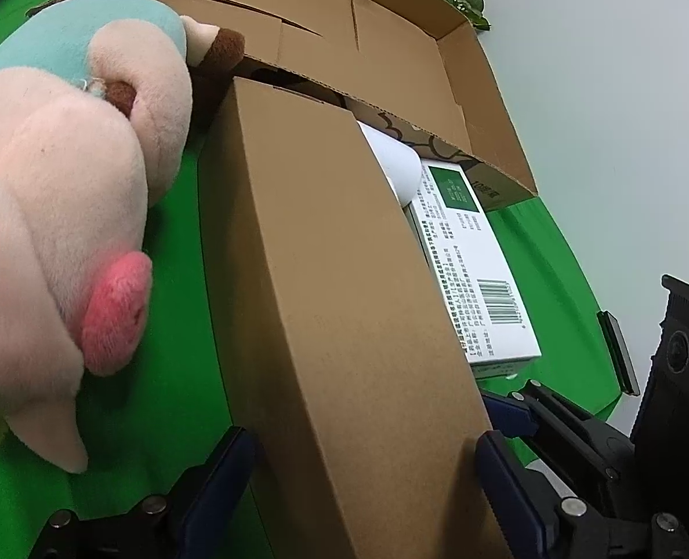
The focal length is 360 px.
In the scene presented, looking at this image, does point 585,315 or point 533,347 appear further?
point 585,315

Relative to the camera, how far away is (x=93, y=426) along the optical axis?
101 mm

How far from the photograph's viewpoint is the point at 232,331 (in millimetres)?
129

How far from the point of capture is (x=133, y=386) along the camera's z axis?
119 millimetres

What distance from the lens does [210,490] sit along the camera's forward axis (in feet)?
0.245

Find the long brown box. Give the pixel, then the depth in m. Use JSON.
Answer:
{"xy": [356, 340], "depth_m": 0.108}

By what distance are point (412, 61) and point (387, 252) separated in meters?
0.394

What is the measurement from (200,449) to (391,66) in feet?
1.374

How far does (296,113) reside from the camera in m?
0.163

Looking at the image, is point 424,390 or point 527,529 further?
point 424,390

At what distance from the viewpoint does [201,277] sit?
0.529 ft

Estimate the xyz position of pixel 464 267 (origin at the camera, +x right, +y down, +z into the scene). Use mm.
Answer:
(76, -9, 219)

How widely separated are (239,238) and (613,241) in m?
0.767

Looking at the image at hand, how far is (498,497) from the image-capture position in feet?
0.255

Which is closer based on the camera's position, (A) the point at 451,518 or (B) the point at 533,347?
(A) the point at 451,518

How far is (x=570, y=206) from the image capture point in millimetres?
688

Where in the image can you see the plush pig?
(32, 259)

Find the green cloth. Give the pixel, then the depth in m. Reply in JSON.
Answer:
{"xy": [177, 340], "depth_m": 0.139}

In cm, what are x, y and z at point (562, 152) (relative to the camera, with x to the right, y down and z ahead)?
(51.4, -33.2, 70.9)

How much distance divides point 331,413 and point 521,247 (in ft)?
1.363
